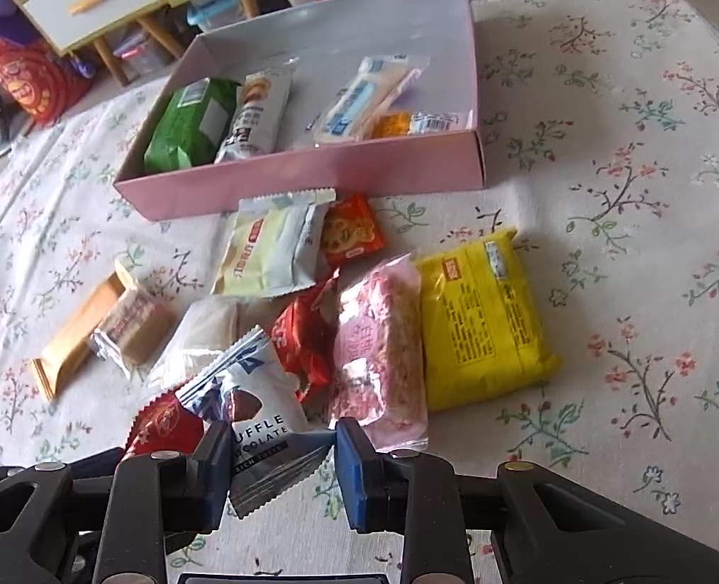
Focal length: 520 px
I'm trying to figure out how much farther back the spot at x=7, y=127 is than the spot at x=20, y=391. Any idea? 111.8 cm.
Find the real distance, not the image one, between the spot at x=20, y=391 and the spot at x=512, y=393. 33.0 cm.
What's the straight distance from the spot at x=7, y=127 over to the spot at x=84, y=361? 162.0 cm.
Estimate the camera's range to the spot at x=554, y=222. 26.9 cm.
